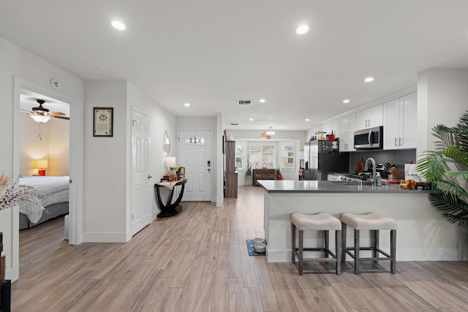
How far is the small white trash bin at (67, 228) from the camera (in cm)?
346.3
